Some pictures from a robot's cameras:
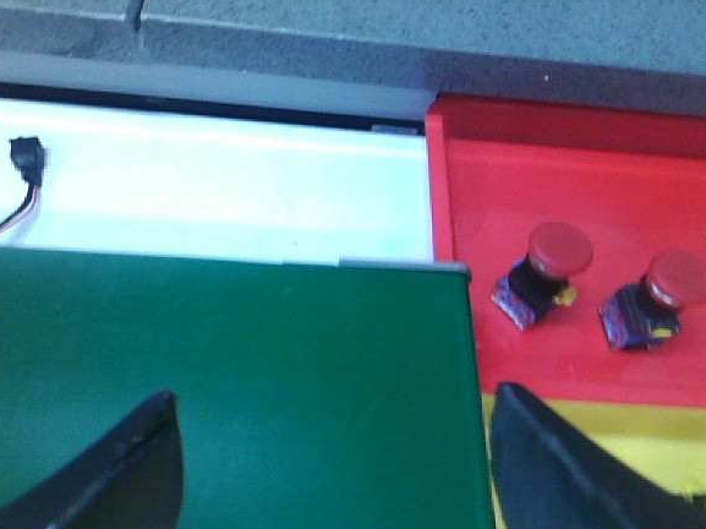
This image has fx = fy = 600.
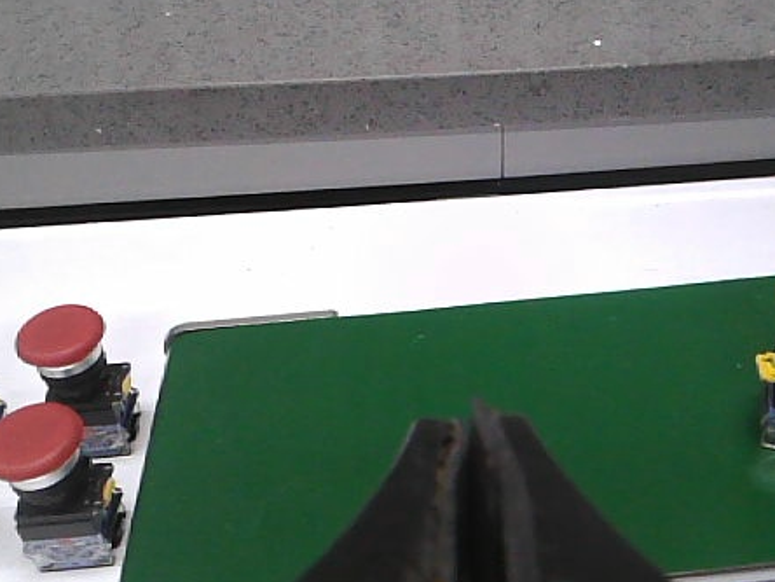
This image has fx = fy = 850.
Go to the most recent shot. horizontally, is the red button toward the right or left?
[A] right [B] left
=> [B] left
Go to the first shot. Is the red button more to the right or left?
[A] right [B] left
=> [A] right
